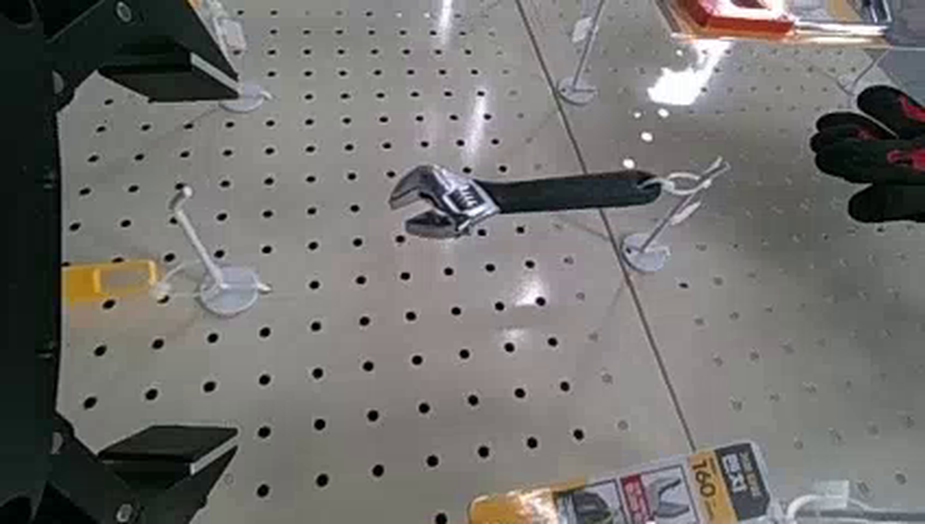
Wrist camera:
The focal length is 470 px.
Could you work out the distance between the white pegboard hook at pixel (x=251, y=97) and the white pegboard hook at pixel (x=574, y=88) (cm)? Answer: 27.4
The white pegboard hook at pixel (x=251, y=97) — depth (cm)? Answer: 36.9
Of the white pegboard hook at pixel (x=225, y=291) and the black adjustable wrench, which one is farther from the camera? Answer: white pegboard hook
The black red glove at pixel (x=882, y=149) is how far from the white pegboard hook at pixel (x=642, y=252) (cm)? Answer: 15.6
